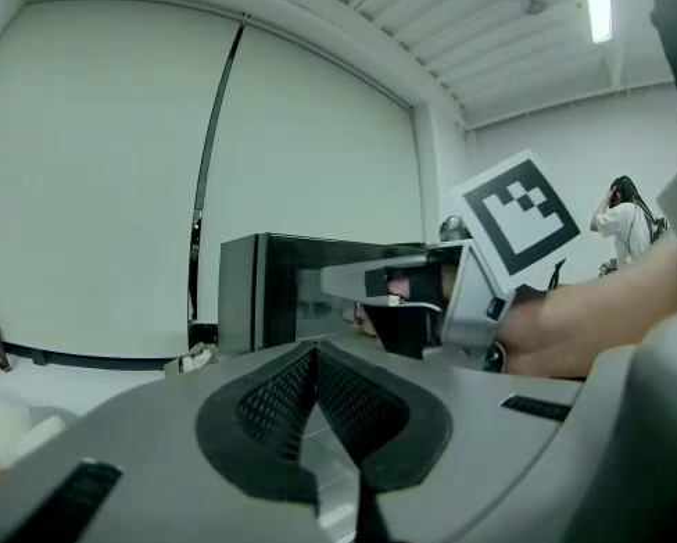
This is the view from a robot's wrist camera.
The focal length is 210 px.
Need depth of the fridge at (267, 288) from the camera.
Roughly 0.234m from the viewpoint.
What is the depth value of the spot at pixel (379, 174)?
I'd estimate 1.463m.
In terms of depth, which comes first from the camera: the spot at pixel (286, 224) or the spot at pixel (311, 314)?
Closer: the spot at pixel (311, 314)
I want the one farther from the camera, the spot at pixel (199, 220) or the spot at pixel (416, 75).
The spot at pixel (416, 75) is further away.
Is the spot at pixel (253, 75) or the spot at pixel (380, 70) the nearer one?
The spot at pixel (253, 75) is in front.
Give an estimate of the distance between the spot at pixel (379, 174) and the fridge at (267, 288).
Just about 1.490m.
